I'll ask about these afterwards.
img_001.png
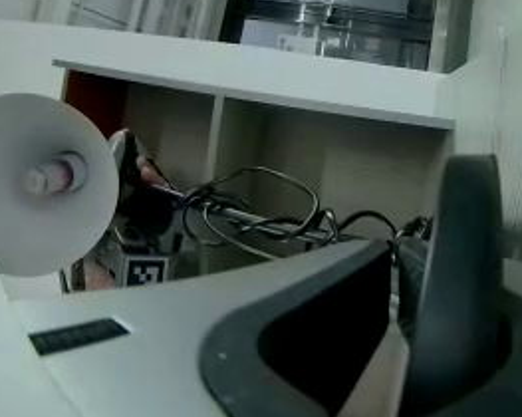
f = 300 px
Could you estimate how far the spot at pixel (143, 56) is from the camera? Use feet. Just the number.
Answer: 1.8
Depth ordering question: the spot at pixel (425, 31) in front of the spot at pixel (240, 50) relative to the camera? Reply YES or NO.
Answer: NO
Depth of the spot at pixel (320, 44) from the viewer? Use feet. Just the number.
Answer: 9.2
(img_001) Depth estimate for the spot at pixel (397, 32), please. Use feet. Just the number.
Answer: 8.0
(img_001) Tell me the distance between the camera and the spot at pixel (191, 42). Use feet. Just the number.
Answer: 1.7
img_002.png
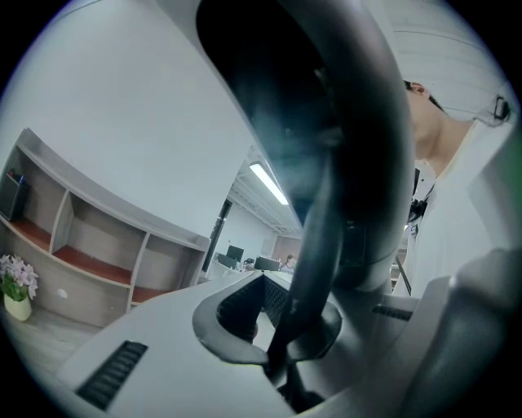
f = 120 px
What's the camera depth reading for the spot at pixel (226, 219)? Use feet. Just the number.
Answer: 12.1
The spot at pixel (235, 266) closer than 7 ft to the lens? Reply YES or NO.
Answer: NO
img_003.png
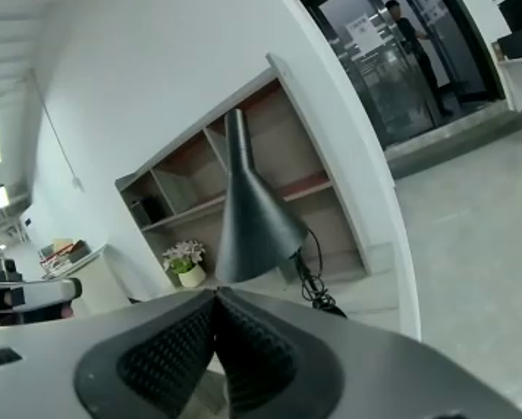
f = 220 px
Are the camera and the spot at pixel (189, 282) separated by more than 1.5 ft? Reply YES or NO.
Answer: YES
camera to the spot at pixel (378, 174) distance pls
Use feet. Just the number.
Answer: 2.1
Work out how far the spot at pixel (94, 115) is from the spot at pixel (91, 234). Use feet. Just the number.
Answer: 4.3
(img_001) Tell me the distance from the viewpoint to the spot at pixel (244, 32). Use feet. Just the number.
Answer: 10.0
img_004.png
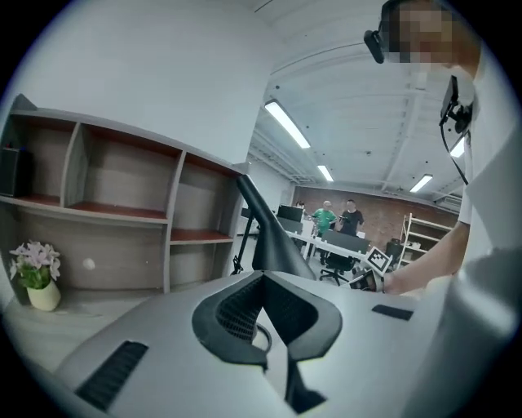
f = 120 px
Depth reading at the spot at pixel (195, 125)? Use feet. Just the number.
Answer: 1.3
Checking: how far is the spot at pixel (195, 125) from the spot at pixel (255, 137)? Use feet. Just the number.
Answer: 8.6
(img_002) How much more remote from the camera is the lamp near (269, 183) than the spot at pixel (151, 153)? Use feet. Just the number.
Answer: 5.1
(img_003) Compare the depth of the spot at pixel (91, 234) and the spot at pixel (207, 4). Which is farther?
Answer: spot at pixel (91, 234)
